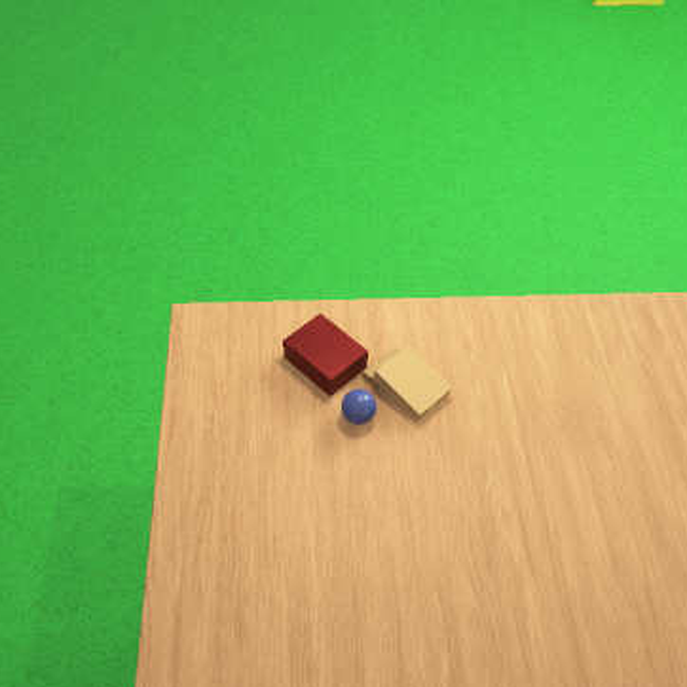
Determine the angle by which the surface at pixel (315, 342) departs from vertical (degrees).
90
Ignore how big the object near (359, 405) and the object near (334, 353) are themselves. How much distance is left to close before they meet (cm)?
2.6
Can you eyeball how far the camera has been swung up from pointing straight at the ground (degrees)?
38
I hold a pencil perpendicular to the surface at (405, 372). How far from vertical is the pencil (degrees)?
11
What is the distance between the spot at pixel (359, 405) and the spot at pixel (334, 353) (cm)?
9.8
